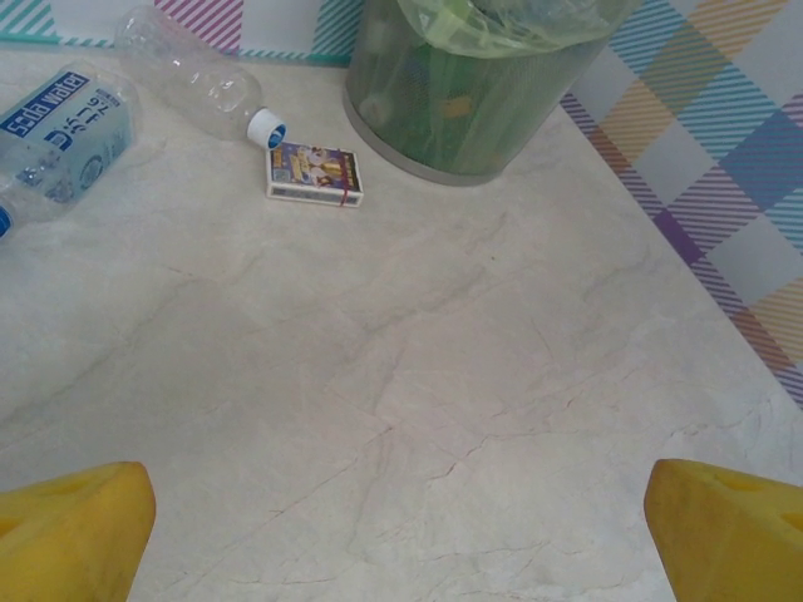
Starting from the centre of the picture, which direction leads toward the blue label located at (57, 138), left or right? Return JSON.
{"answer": "left"}
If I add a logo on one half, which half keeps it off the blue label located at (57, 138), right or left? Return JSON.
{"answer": "right"}
